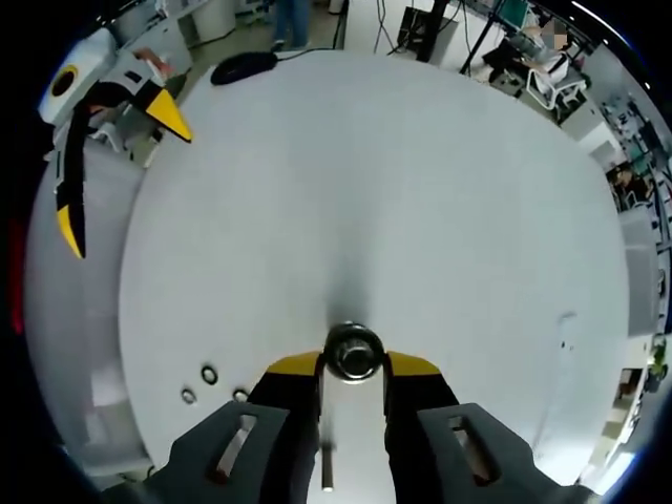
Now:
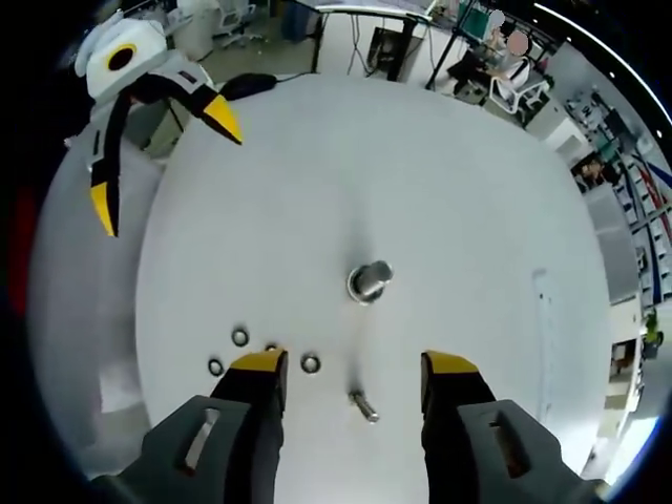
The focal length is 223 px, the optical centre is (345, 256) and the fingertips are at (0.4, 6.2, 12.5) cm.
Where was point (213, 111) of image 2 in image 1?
[157, 110]
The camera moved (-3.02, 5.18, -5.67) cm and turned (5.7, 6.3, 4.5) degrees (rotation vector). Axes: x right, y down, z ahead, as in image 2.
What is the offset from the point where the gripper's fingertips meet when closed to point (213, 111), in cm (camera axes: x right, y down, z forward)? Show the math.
Same point in image 1: (157, 110)
Lens distortion: too large to triangulate
Estimated depth ≈ 13.1 cm
Right of the camera ≈ -10.8 cm
Down from the camera ≈ -11.9 cm
From the fingertips = (right, down, depth) − fingertips = (-10.8, -11.9, 13.1) − (0.4, 6.2, 12.5) = (-11.2, -18.1, 0.6) cm
Between the fingers? no
